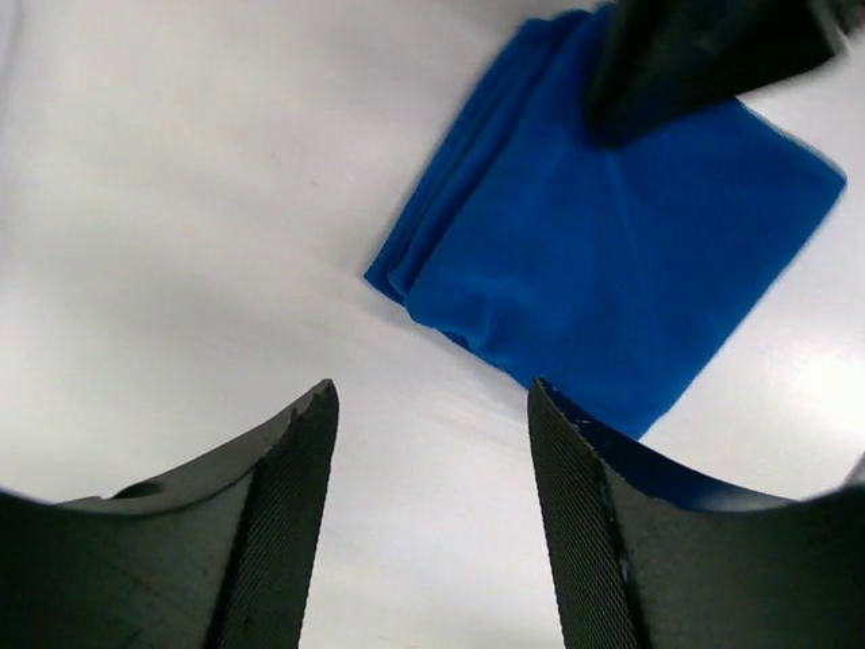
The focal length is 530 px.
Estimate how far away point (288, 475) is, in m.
0.102
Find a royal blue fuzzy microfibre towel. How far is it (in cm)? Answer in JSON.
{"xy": [596, 271], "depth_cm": 24.3}
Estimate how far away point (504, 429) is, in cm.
27.6
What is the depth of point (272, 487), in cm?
9.2
